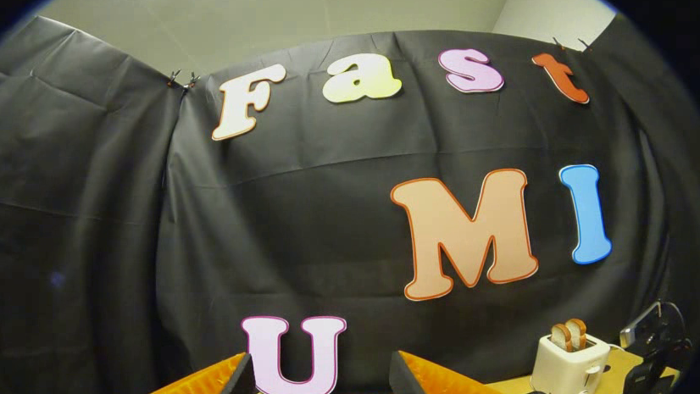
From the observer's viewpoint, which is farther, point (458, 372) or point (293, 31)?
point (293, 31)

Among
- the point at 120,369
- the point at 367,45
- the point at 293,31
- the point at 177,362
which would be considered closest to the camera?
the point at 120,369

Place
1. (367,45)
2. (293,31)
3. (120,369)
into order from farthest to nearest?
1. (293,31)
2. (367,45)
3. (120,369)

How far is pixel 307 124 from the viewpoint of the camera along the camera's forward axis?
74.0 centimetres

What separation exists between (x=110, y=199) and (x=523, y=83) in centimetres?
128.1

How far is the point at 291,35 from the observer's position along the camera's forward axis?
1003 millimetres

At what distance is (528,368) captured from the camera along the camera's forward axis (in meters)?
0.473

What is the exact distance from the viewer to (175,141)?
811 millimetres

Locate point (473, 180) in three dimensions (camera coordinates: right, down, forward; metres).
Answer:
(0.302, -0.053, 0.619)

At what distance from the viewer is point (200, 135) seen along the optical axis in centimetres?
82.5

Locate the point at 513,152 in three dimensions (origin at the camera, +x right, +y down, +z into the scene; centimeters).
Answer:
(43.2, -15.0, 61.7)

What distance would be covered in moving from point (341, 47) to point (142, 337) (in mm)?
1235

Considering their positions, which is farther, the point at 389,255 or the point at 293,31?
the point at 293,31

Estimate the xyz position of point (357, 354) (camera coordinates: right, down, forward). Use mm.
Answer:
(27, 432, 557)

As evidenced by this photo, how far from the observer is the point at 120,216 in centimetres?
56.6

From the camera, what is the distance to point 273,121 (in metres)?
0.770

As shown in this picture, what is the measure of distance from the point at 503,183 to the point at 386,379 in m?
0.625

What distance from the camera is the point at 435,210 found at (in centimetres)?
60.2

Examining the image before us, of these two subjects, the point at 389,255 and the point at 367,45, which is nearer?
the point at 389,255

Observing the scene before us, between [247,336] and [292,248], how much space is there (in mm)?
318

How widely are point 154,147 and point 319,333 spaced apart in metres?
0.853

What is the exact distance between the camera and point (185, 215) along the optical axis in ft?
2.345

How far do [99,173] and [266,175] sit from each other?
50.3cm
